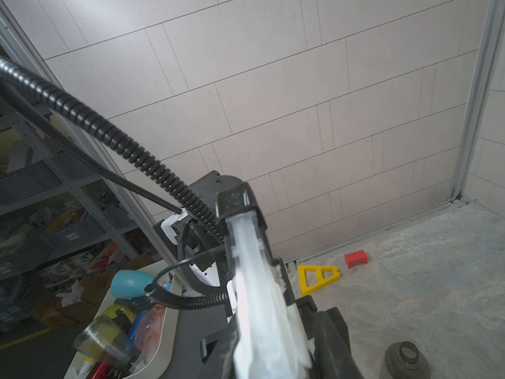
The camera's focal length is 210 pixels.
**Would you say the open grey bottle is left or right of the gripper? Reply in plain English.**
From what I can see, right.

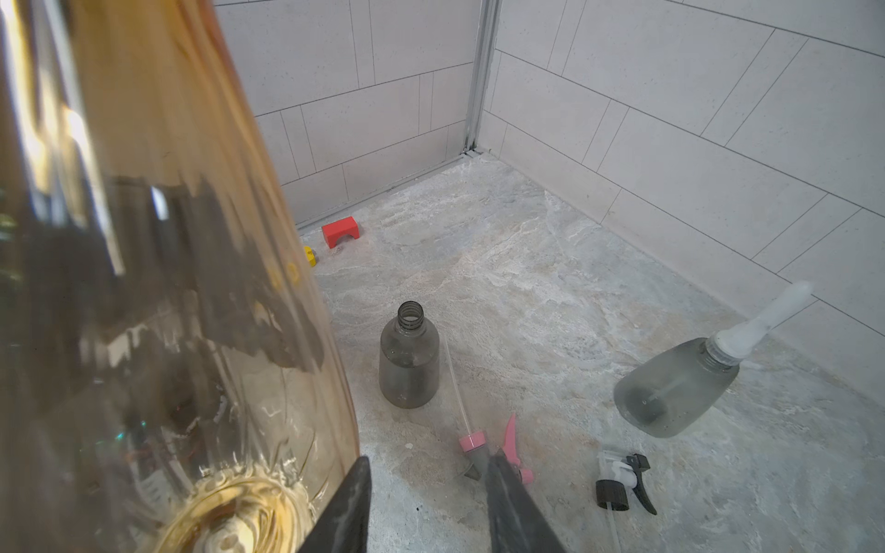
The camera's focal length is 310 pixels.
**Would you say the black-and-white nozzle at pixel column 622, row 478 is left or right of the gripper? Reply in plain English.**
From what I can see, right.

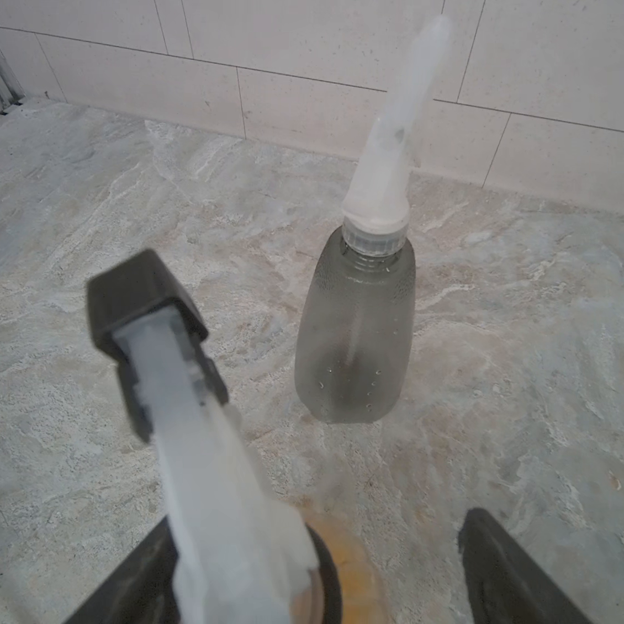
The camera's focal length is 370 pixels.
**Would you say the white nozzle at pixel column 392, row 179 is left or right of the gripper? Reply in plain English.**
From what I can see, right.

